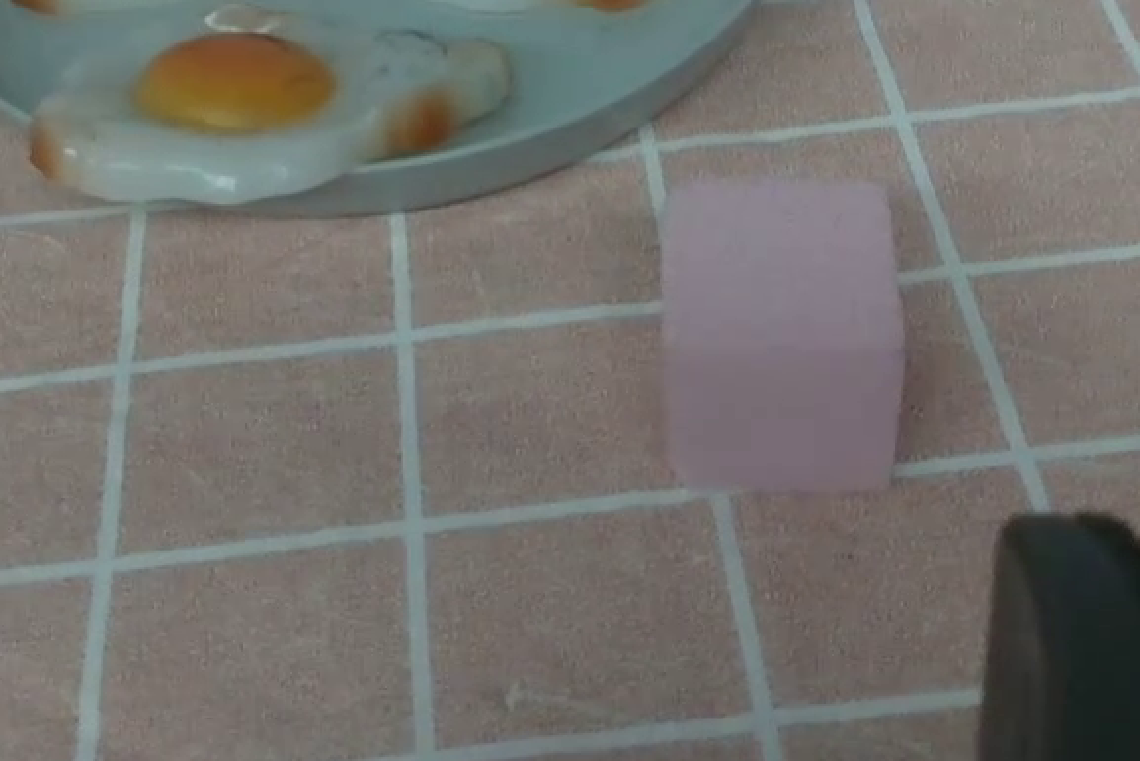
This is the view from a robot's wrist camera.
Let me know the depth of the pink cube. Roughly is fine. about 10 in
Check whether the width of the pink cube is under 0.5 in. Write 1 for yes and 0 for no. 0
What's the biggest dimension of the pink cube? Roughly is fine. about 2 in
